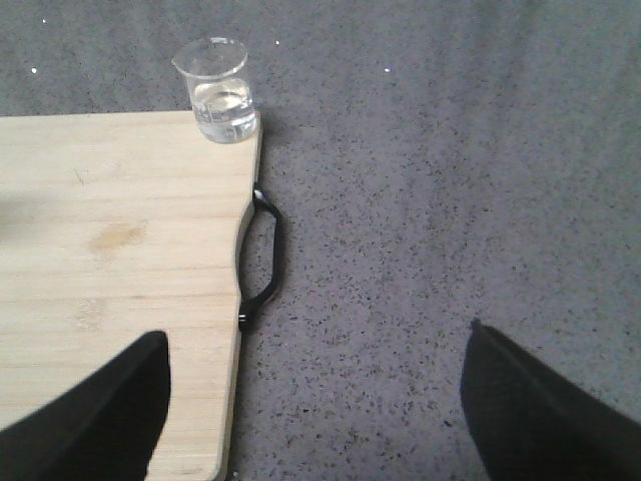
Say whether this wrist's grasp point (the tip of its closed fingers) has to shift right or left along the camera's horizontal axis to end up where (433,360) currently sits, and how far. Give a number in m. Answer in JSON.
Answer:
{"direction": "right", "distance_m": 0.060}

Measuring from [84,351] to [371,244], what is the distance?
18.0 centimetres

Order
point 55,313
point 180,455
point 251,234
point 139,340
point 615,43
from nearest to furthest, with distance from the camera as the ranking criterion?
point 139,340 → point 180,455 → point 55,313 → point 251,234 → point 615,43

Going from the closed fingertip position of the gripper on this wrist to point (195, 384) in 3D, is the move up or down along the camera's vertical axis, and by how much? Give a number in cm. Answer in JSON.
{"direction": "down", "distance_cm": 4.7}

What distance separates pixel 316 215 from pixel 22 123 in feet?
0.830

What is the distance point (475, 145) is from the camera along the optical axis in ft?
1.251

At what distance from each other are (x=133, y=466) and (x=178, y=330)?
7.23 inches

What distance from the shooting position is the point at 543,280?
30.2cm

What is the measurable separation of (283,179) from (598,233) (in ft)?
0.714

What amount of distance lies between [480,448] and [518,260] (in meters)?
0.225

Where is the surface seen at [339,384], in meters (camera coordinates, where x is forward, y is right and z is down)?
(0.266, 0.008, 0.084)

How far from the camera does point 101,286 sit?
0.959 feet

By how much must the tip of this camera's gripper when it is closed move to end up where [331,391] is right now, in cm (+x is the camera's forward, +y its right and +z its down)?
(14.7, 0.3, 5.5)

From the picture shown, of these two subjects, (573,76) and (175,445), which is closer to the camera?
(175,445)

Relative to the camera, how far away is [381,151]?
382 millimetres

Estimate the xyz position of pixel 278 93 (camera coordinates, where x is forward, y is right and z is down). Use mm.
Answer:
(437, -40, -121)

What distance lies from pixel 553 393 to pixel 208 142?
0.328 m

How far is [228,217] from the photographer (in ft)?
1.057

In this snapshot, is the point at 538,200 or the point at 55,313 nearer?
the point at 55,313

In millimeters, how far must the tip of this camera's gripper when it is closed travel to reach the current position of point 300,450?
151

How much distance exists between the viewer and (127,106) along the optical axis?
433 mm

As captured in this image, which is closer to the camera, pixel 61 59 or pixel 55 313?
pixel 55 313

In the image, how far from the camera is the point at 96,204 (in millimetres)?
335

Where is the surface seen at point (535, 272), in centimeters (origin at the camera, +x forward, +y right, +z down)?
(30.6, 13.1, 2.6)

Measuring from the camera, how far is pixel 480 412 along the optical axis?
0.106m

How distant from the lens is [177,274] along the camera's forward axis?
29.5 centimetres

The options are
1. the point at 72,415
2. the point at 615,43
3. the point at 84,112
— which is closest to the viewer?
the point at 72,415
